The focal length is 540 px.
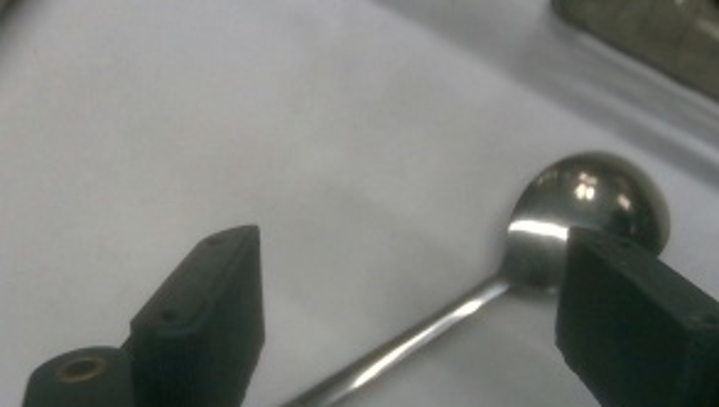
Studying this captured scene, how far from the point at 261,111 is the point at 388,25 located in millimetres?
49

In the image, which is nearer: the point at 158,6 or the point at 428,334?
the point at 428,334

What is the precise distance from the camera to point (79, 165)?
0.531 ft

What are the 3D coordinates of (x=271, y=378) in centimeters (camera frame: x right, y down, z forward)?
(-2.3, 4.7, 14.0)

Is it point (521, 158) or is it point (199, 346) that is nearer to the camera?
point (199, 346)

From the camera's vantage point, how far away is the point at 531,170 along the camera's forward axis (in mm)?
155

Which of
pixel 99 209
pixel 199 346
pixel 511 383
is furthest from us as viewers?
pixel 99 209

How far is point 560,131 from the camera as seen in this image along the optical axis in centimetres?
15.8

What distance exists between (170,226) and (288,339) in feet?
0.157

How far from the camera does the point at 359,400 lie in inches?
5.39

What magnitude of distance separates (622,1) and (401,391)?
0.122 metres

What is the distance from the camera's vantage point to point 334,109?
0.539 ft

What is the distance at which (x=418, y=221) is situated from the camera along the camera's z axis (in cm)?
15.2

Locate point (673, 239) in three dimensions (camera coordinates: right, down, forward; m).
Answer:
(0.087, 0.010, 0.146)

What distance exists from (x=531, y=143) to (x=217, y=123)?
9.5 cm

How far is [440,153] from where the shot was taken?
0.518 ft

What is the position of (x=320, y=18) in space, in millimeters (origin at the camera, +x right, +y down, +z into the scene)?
(-13, -60, 175)

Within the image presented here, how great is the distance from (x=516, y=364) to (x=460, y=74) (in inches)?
3.43

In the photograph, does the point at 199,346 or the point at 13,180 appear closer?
the point at 199,346

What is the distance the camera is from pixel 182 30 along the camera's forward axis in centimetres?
17.6

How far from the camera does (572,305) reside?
0.280 ft

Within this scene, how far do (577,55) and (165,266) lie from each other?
0.455ft

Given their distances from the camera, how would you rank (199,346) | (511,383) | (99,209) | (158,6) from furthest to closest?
(158,6)
(99,209)
(511,383)
(199,346)
